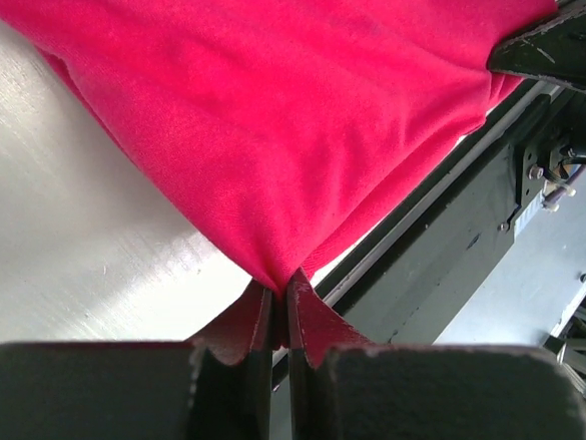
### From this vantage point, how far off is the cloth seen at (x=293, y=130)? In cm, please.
14.9 centimeters.

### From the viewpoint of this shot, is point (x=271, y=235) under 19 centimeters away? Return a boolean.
True

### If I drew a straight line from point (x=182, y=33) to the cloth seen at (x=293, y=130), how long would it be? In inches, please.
2.0 inches.

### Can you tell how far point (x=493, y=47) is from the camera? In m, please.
0.209 meters.

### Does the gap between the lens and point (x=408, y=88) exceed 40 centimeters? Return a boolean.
False

